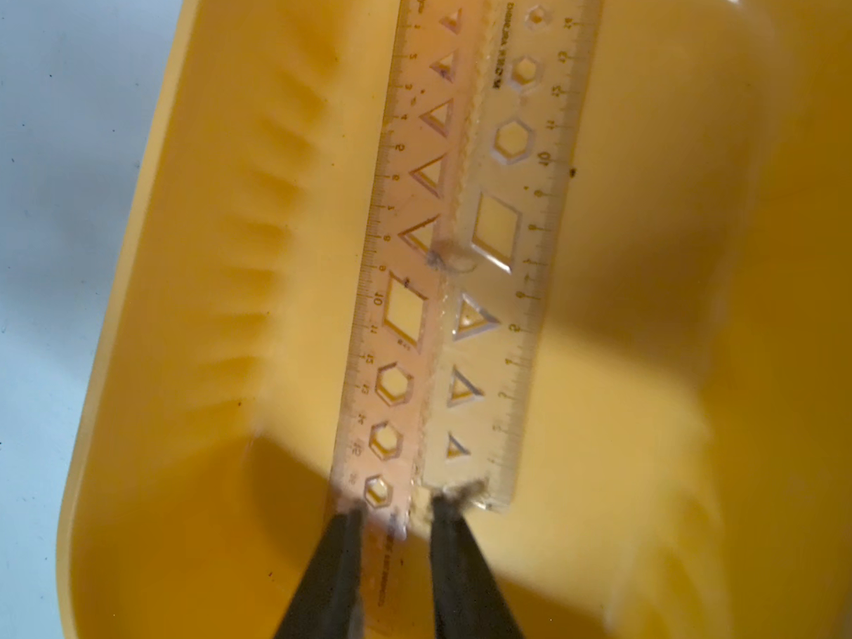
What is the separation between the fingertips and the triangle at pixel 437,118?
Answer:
Distance is 4.5 inches.
